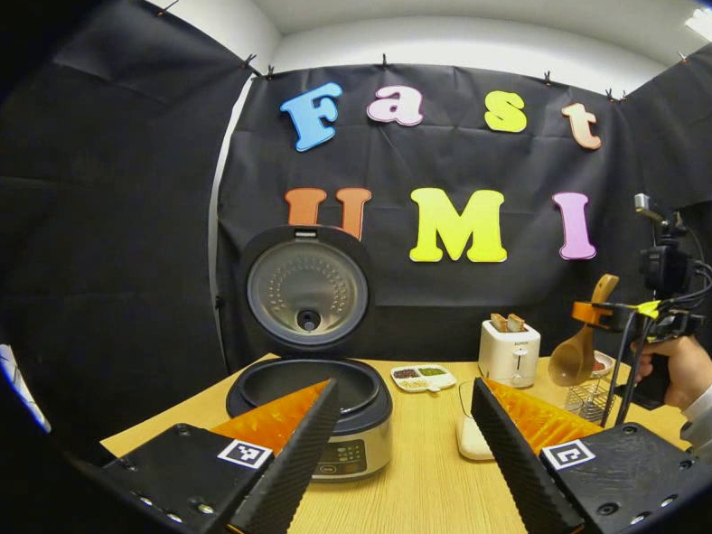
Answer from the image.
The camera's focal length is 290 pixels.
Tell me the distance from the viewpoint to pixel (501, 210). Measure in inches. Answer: 34.5 inches
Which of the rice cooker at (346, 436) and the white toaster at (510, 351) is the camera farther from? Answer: The white toaster
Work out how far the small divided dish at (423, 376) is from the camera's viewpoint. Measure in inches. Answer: 26.4 inches
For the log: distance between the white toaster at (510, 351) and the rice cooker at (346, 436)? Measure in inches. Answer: 17.6 inches
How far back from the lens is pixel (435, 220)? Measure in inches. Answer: 36.0 inches
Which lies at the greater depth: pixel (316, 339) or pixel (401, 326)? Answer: Pixel (401, 326)
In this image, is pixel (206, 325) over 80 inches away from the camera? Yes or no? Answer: No
